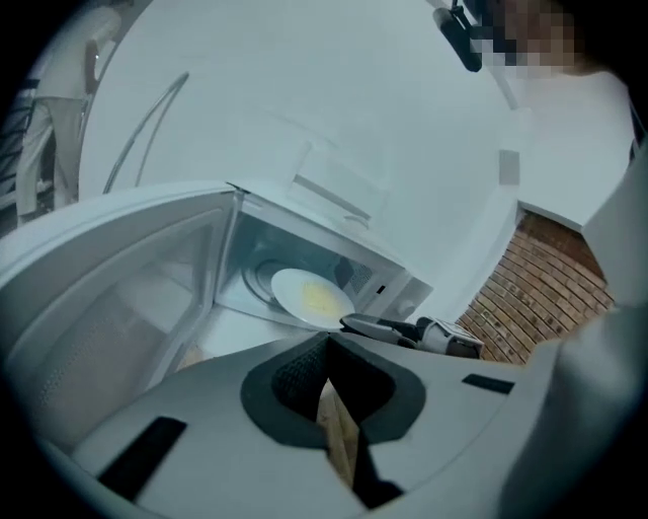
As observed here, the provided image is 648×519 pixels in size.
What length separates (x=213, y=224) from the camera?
15.5 cm

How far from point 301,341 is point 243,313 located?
0.879 ft

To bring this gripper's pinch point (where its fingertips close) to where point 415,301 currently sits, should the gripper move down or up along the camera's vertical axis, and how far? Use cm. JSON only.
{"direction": "down", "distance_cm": 4.4}

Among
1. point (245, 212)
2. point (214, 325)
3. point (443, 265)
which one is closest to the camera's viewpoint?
point (245, 212)

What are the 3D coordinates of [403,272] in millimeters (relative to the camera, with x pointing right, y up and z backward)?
(161, -28, -293)

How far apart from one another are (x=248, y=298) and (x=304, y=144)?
0.48 metres

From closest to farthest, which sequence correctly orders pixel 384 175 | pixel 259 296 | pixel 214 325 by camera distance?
1. pixel 214 325
2. pixel 259 296
3. pixel 384 175

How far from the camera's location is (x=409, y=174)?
1.720 feet

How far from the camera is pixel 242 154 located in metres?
0.41

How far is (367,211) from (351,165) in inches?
6.84

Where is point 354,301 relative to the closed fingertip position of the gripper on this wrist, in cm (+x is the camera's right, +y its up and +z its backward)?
(6.1, -4.7, -23.3)

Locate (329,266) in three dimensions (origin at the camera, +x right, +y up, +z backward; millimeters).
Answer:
(16, -26, -520)

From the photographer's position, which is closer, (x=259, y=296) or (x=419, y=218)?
(x=259, y=296)

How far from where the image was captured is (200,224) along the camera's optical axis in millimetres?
128

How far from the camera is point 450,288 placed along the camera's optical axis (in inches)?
31.15

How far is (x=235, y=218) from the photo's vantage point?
0.20 m

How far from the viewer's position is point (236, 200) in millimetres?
180

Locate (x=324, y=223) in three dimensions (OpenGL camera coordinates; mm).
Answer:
(-1, 53, -230)

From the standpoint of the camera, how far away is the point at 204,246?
167 millimetres

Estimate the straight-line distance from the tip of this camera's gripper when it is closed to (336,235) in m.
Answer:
0.16

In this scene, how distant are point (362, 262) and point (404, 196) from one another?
0.47m

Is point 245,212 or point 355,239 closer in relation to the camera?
point 245,212

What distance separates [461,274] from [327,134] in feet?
3.36

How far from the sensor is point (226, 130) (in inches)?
14.24

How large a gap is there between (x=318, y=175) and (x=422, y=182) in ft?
1.46

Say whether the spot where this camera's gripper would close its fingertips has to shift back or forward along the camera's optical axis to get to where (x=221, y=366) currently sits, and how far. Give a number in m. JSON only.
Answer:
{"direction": "back", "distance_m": 0.055}

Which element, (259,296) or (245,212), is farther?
(259,296)
